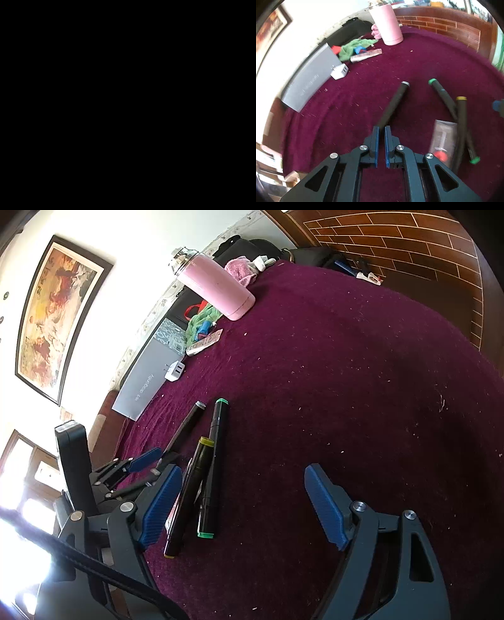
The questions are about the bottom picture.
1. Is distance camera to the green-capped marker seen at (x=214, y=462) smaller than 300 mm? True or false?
True
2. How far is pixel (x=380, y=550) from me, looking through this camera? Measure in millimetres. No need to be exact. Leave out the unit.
61
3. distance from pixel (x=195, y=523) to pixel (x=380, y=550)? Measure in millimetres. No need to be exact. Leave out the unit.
160
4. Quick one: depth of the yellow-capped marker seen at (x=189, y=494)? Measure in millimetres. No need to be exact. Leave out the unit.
162
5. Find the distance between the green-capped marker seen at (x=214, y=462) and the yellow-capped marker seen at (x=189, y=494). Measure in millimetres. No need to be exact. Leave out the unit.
38
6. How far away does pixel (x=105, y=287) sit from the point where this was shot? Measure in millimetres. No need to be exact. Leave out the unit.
1062
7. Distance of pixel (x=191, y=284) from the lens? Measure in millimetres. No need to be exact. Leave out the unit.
267
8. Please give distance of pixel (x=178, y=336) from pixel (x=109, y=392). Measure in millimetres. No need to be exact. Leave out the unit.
1723
